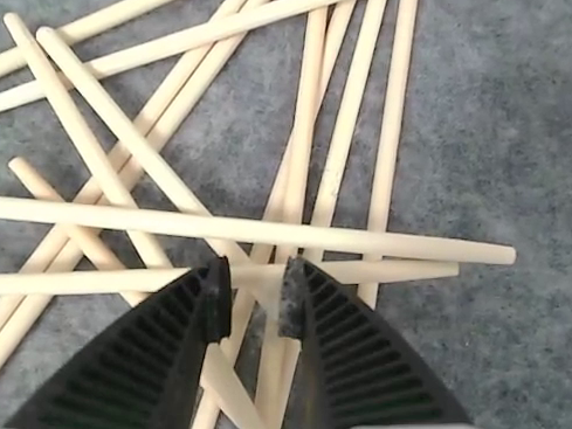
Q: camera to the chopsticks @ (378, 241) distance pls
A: 14.5 cm
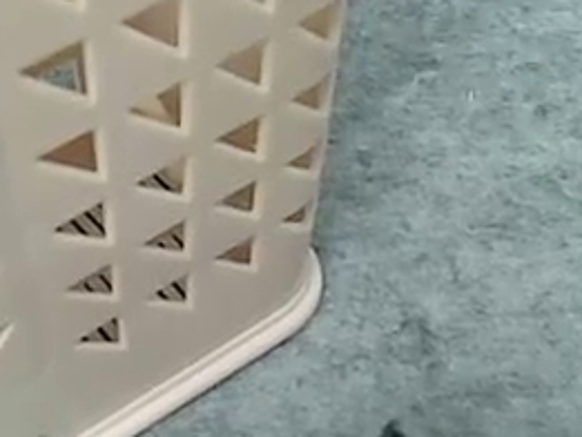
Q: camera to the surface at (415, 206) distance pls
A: 22.8 cm
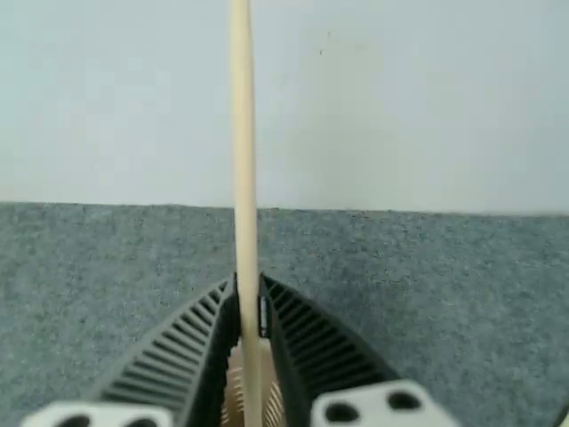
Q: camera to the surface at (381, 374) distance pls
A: 8.6 cm
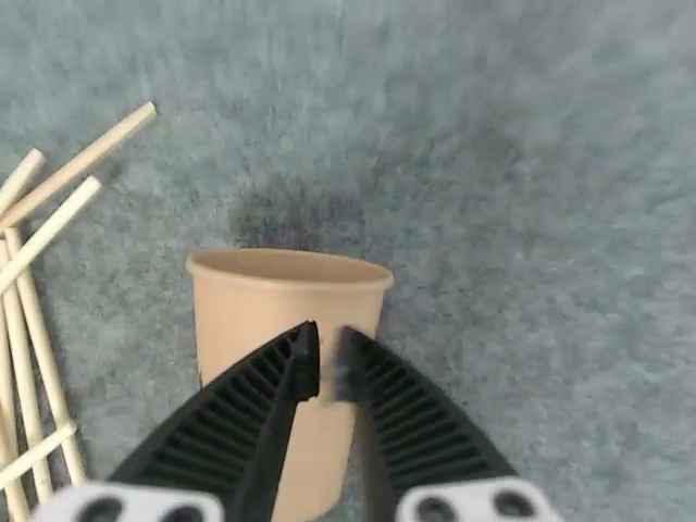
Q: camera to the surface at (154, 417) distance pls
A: 21.9 cm
